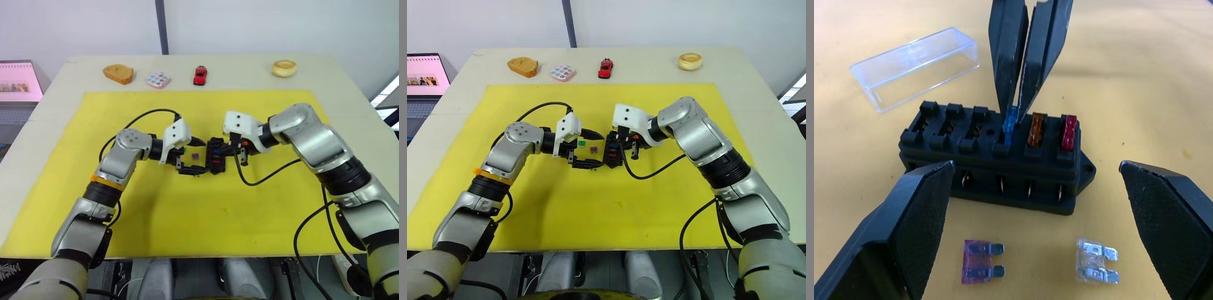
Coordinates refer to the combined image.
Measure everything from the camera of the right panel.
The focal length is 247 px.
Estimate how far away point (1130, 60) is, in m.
0.23
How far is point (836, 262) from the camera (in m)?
0.05
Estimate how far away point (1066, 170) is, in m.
0.12
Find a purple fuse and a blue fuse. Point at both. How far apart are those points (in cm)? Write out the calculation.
Purple fuse: at (980, 261), depth ≈ 11.6 cm
Blue fuse: at (1009, 120), depth ≈ 13.0 cm
Offset in the image plane ≈ 6.9 cm
Depth offset = 13.0 − 11.6 = 1.4 cm
Straight-line distance = √(offset in the image plane² + depth offset²) = √(6.9² + 1.4²) = 7.0 cm
